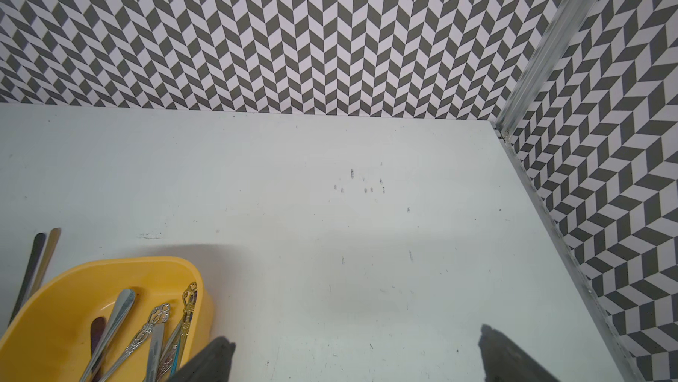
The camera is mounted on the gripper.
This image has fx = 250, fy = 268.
Prompt: I'd like the distance from the camera to the storage box @ (52, 333). Give it in centimetres. No need to be exact. Digits only.
Response: 26

Prompt: left/right distance from the fingertips to the storage box @ (52, 333)
Give it in centimetres. No need to be exact. Digits only. Use signs: + is right.
Response: -30

